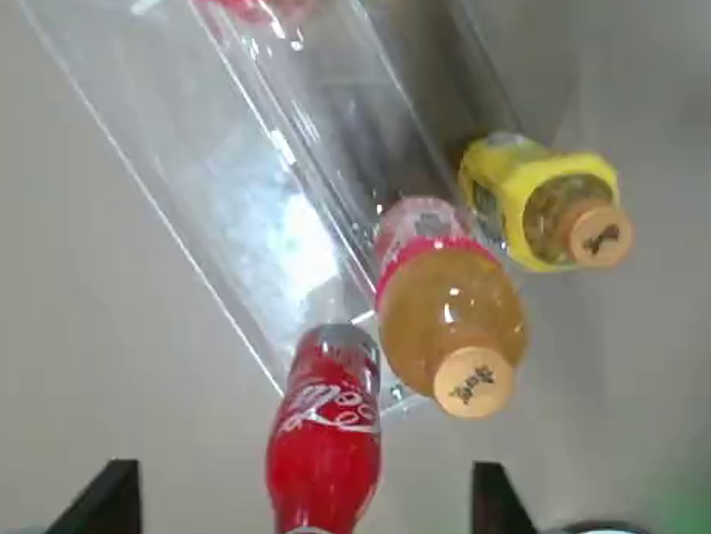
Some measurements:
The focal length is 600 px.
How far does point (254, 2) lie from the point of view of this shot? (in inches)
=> 11.7 in.
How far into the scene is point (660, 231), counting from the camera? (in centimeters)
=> 49.3 cm.
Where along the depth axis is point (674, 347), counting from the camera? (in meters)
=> 0.521 m.
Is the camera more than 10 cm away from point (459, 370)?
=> Yep.
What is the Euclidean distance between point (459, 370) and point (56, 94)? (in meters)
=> 0.424 m.
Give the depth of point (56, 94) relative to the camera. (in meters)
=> 0.478 m.
